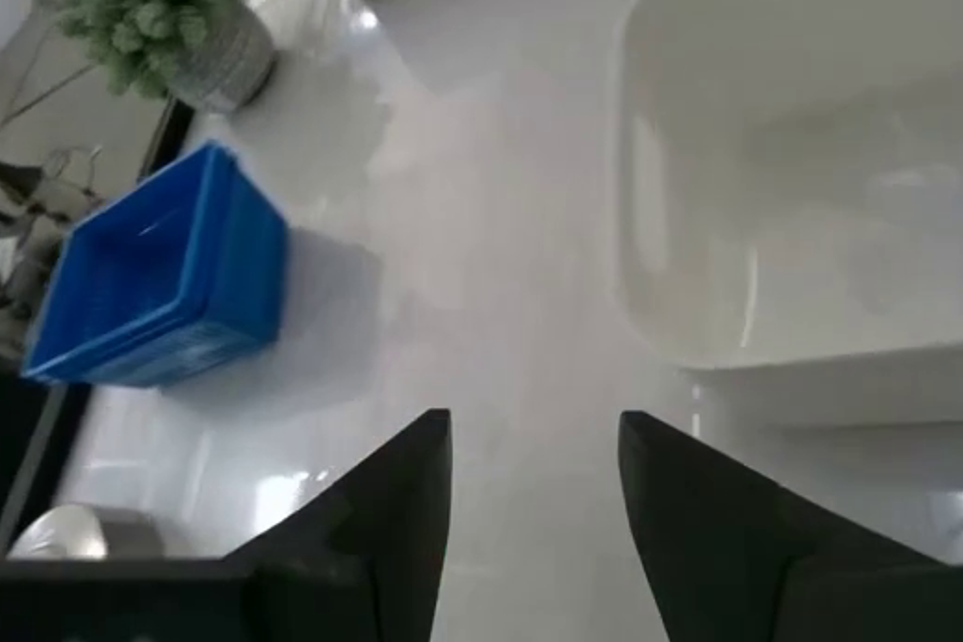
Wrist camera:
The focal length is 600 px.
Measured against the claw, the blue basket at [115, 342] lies left.
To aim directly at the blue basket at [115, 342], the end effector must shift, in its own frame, down.
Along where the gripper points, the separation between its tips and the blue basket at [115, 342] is 20.2 cm.
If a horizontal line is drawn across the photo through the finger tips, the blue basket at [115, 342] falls above it.
